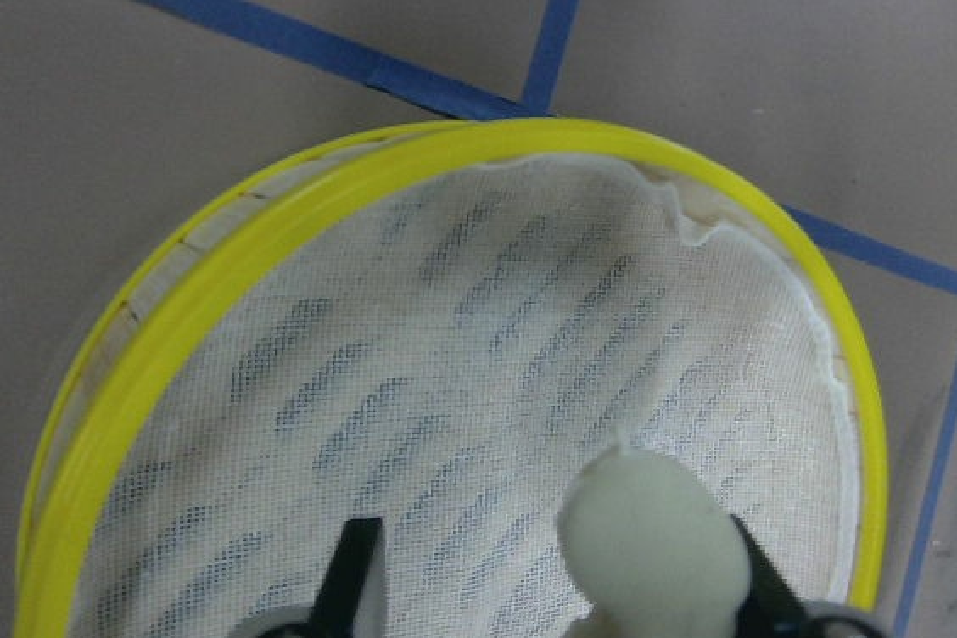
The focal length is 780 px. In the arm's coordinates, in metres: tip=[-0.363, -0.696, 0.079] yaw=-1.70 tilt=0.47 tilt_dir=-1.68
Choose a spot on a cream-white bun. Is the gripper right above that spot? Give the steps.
Cream-white bun: pixel (654, 548)
Spot straight below the gripper: (540, 554)
Error right in the picture ≈ 0.008 m
Error up in the picture ≈ 0.010 m
Picture right, in the arm's axes = (cos(yaw), sin(yaw)) = (cos(-1.70), sin(-1.70)) = (-0.129, -0.992)
Picture up, in the arm's axes = (-sin(yaw), cos(yaw)) = (0.992, -0.129)
Move = error right * picture right + error up * picture up = 0.008 * (-0.129, -0.992) + 0.010 * (0.992, -0.129) = (0.009, -0.009) m
New position = tip + move = (-0.363, -0.696) + (0.009, -0.009) = (-0.354, -0.705) m
Distance to move = sqrt(0.009^2 + (-0.009)^2) = 0.013 m
Lined up (within 0.02 m)? 0.013 < 0.02, so yes
